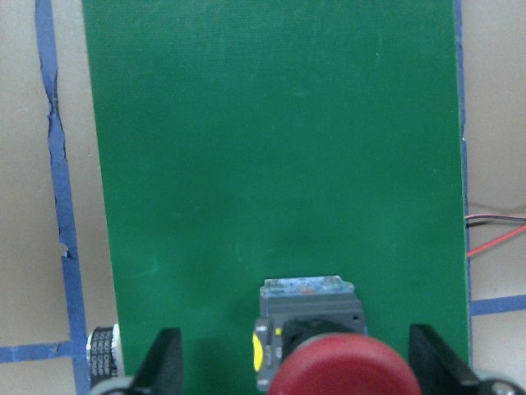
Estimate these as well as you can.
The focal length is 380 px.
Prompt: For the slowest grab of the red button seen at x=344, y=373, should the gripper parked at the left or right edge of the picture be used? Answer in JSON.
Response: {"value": "left"}

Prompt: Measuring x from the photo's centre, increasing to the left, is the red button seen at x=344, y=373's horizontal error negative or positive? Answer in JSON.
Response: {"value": "negative"}

